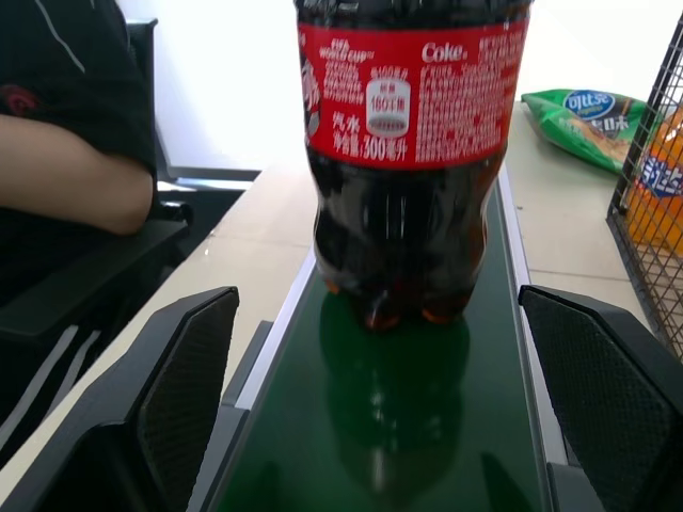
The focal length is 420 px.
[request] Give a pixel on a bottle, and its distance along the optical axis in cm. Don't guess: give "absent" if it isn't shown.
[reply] (411, 160), 11.5 cm
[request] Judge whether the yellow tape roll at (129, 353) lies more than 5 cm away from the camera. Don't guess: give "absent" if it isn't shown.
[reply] absent
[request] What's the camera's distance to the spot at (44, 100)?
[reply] 40.1 cm
